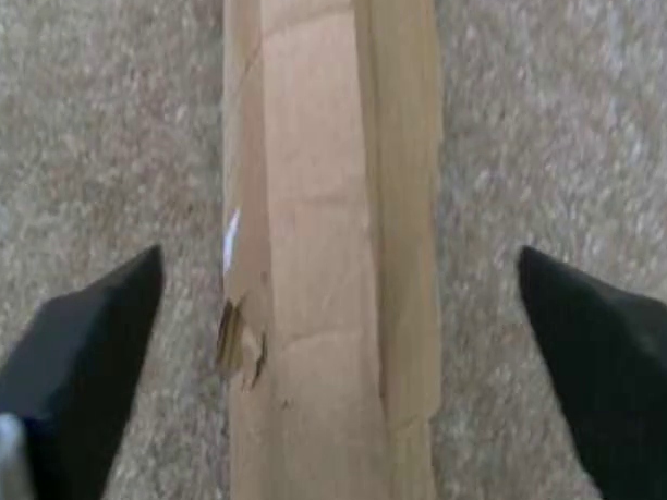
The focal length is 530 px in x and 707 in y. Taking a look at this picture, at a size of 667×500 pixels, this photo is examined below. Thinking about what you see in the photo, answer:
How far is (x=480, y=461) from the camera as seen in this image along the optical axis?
0.532 ft

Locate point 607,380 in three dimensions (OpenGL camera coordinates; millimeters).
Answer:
(52, -19, -103)

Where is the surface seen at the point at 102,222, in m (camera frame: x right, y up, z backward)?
(-0.072, 0.006, -0.160)

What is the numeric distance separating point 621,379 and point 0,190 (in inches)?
6.68

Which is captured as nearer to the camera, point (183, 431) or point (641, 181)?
point (183, 431)

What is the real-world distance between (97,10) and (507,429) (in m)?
0.166

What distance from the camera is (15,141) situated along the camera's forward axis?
0.527 feet

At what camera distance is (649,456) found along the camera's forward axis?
9.2 centimetres

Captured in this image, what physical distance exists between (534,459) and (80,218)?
0.151 metres

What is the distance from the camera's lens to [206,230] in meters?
0.164

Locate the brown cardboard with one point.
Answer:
[329, 324]

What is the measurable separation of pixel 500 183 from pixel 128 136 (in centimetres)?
12.2

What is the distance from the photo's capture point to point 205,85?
0.173 metres

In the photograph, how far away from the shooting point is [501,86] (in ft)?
0.611

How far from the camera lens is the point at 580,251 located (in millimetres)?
179

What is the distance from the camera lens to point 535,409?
16.7cm
